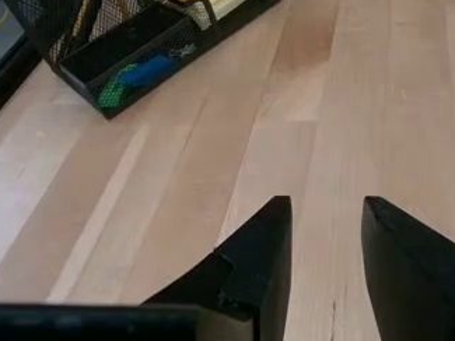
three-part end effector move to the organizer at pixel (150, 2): 13.5 cm to the left / 3.2 cm up / 33.2 cm forward.
